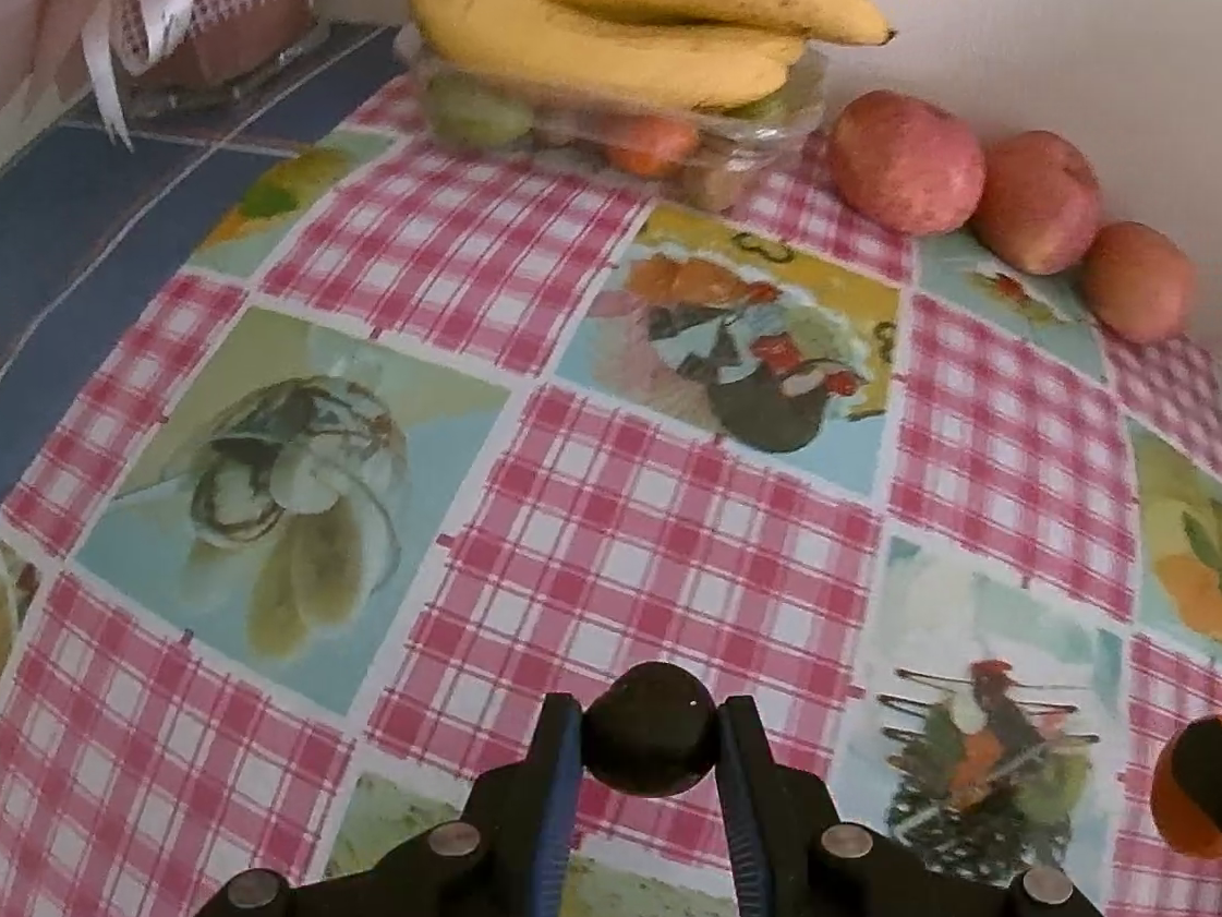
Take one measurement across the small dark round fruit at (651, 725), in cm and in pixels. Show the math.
Physical span: about 2.6 cm
Endpoints: (651, 662), (651, 798)
Apparent span = 798 - 662 = 136 px
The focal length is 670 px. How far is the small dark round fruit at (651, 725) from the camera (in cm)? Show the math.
Depth = focal length * physical span / apparent span = 670 * 2.6 / 136 = 12.8 cm
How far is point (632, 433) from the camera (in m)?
0.21
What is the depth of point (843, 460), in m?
0.22
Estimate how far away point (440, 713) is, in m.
0.17
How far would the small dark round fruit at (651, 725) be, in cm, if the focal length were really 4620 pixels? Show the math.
Depth = focal length * physical span / apparent span = 4620 * 2.6 / 136 = 88.3 cm
